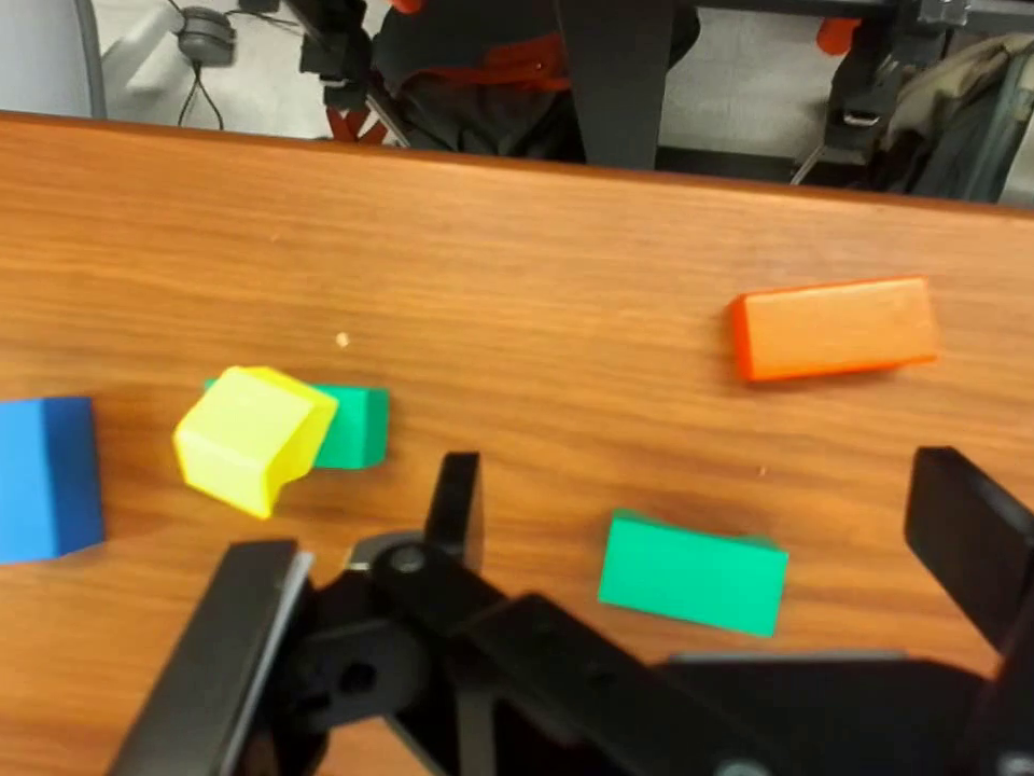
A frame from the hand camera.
I need the width of the orange block located at (841, 327). Round it. Reply in plain English.
About 3cm.
How long is the orange block located at (841, 327) physically? Round it. Reply in plain English.
I'd put the orange block located at (841, 327) at 7cm.
